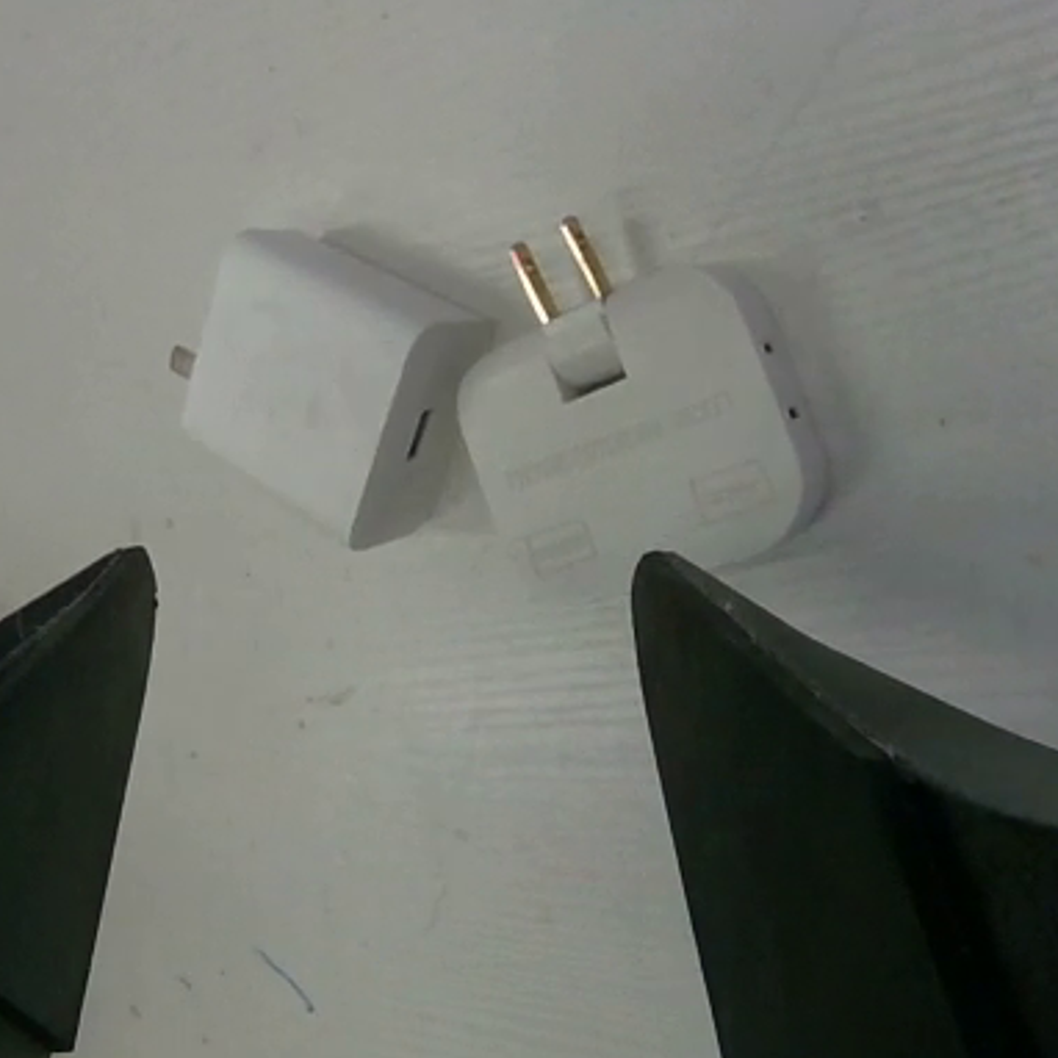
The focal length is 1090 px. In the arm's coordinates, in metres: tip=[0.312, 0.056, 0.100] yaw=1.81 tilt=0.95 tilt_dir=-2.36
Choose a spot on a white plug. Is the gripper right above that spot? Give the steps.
White plug: pixel (641, 427)
Where the gripper would land: (625, 507)
Gap right in the image ≈ 0.004 m
Gap up in the image ≈ 0.016 m
Image right, in the arm's axes = (cos(yaw), sin(yaw)) = (cos(1.81), sin(1.81)) = (-0.237, 0.972)
Image up, in the arm's axes = (-sin(yaw), cos(yaw)) = (-0.972, -0.237)
Move = gap right × image right + gap up × image up = 0.004 × (-0.237, 0.972) + 0.016 × (-0.972, -0.237) = (-0.017, 0.000) m
Target = tip + move = (0.312, 0.056) + (-0.017, 0.000) = (0.295, 0.056) m
Distance to move = √((-0.017)² + 0.000²) = 0.017 m
Lined up (within 0.02 m)? 0.017 < 0.02, so yes
